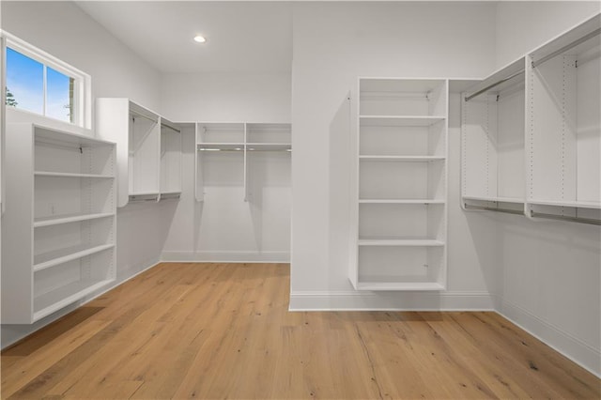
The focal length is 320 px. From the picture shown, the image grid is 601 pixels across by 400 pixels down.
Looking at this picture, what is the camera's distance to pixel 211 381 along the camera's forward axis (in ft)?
6.02

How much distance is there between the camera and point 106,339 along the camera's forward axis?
2.34 metres

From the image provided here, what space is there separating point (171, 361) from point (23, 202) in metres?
1.40

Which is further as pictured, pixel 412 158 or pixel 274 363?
pixel 412 158

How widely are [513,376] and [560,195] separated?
3.80ft

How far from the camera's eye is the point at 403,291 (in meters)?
2.96

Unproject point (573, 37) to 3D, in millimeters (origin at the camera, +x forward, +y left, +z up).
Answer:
(1804, -1523, 910)

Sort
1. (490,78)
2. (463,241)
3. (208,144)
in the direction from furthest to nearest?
(208,144)
(463,241)
(490,78)

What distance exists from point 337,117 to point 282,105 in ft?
6.97

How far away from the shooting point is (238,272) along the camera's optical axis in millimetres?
4289

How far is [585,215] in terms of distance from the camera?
2.03 metres

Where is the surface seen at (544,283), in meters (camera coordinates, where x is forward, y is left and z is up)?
(2.39, -1.81, -0.62)

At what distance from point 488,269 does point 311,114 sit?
7.08ft

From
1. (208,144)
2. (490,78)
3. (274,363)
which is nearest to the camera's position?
(274,363)

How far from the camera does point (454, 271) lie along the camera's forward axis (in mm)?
2975

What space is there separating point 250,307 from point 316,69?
2.26m

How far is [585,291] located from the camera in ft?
6.71

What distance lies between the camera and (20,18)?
2.47m

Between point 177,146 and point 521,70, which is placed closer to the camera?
point 521,70

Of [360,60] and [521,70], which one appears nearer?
[521,70]

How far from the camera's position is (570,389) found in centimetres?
179

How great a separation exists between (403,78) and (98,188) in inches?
112

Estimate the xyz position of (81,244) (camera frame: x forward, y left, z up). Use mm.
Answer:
(3000, 2036, -414)
